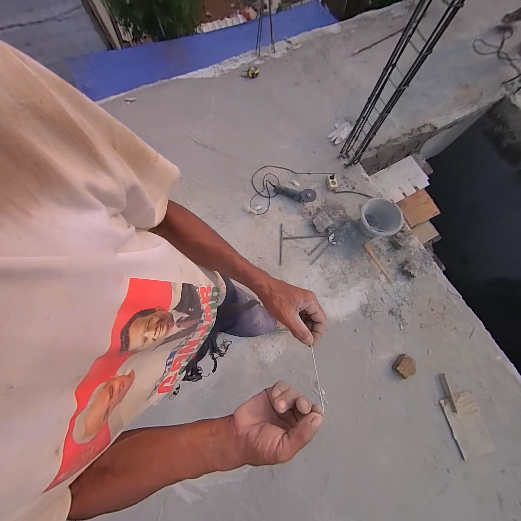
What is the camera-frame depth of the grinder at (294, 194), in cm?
151.6
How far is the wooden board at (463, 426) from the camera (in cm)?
121.5
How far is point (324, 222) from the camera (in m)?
1.447
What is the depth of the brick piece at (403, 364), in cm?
126.6
